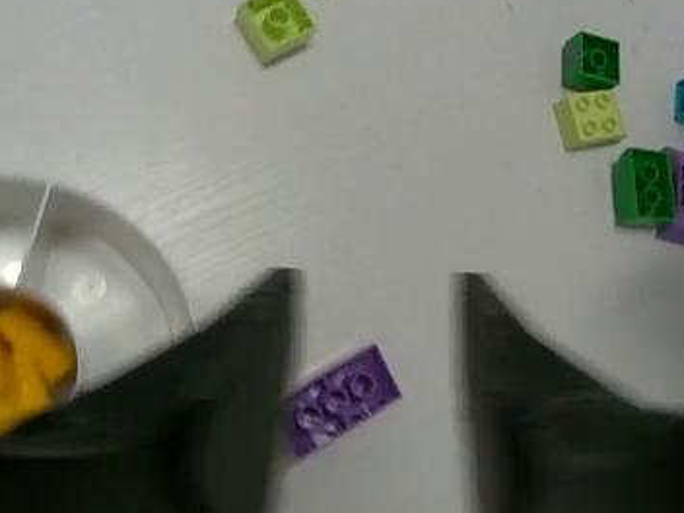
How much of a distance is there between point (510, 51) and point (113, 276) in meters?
0.284

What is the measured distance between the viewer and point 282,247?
1.375ft

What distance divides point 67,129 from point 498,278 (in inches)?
9.99

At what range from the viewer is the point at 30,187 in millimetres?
305

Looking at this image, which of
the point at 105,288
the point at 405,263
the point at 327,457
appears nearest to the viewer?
the point at 105,288

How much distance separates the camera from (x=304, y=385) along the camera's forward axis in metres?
0.390

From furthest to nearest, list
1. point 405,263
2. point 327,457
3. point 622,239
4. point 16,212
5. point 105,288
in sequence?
1. point 622,239
2. point 405,263
3. point 327,457
4. point 105,288
5. point 16,212

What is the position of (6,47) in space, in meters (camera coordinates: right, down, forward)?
(-0.169, -0.106, 0.392)

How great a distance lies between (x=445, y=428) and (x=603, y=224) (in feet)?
0.562

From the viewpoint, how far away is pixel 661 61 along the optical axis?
0.526 metres

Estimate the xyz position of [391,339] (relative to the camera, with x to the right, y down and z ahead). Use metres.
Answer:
(0.028, 0.046, 0.429)

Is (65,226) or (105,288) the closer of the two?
(65,226)

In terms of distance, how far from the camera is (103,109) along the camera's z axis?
15.81 inches

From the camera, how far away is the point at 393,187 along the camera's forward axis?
44.5 cm

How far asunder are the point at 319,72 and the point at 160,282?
0.543ft

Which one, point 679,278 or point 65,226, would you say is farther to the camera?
point 679,278

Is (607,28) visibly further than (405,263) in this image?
Yes

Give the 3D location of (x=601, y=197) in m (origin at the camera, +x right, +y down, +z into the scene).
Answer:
(0.171, -0.039, 0.490)

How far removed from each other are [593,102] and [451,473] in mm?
246

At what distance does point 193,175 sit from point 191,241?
0.117 ft

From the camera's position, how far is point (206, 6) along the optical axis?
42.8 centimetres

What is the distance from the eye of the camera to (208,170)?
0.413m

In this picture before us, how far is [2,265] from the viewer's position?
0.360 m
